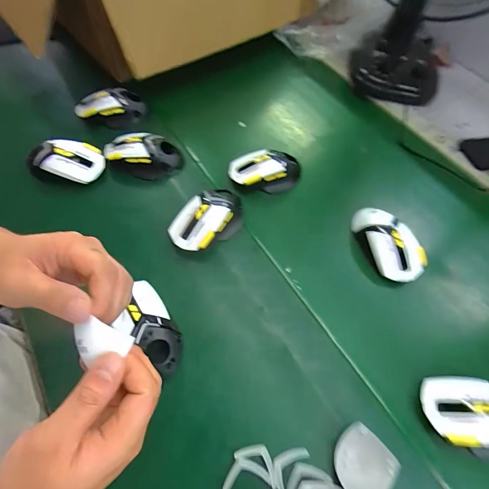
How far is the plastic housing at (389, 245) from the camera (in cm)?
43.7
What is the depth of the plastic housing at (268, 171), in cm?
50.1
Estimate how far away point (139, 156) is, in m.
0.473
